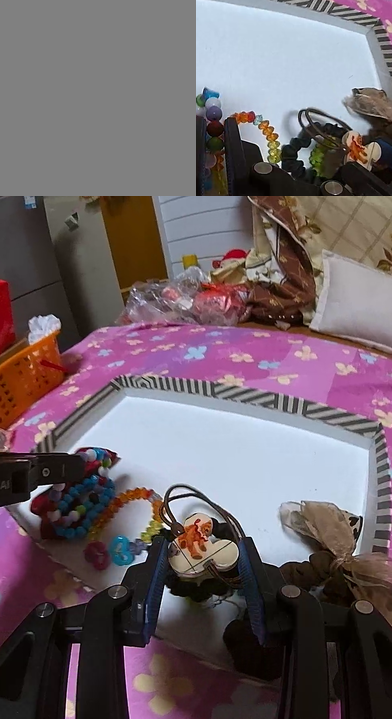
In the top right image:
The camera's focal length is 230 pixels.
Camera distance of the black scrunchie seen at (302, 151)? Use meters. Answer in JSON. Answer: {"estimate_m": 0.204}
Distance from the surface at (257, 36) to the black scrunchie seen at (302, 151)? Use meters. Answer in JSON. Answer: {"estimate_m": 0.124}
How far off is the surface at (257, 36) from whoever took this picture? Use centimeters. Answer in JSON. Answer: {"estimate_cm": 23.3}
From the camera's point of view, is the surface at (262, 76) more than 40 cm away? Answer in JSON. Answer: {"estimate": false}
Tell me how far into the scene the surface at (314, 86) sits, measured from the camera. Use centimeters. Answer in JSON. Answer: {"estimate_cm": 23.9}
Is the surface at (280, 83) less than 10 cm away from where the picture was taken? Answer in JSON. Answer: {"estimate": false}
